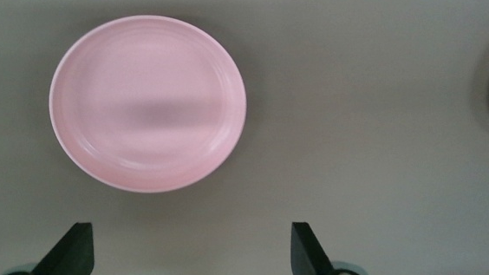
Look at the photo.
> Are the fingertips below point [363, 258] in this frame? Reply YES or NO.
NO
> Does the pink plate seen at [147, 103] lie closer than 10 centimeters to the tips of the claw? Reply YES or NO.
NO
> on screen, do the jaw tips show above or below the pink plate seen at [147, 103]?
below
